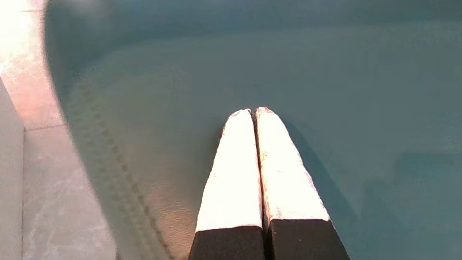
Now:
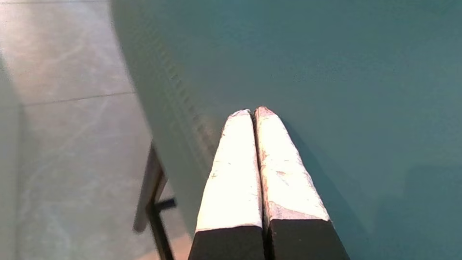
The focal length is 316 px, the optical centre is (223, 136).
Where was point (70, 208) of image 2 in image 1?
[80, 253]
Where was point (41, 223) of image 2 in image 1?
out of view
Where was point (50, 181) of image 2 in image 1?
[57, 220]
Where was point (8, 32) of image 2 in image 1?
[10, 44]
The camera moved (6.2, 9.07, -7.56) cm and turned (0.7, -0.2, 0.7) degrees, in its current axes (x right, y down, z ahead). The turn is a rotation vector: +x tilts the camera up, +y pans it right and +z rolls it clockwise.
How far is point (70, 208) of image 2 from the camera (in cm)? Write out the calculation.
Match in image 1: (80, 253)
Lens distortion: small
Without the rotation = (80, 253) rotated by (-0.7, 0.2, -0.7) degrees = (82, 259)
Shift in y = 259 - 208 = 51 px
Pixels from centre = 259 - 136 = 123 px
Depth = (focal length * move down - pixels from centre * move ahead) / shift = (316 * 9.07 - 123 * (-7.56)) / 51 = (2866.12 - (-929.88)) / 51 = 3796 / 51 = 74.4 cm
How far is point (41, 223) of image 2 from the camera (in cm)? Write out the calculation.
Match in image 1: out of view, so can't triangulate
Depth: about 71.7 cm
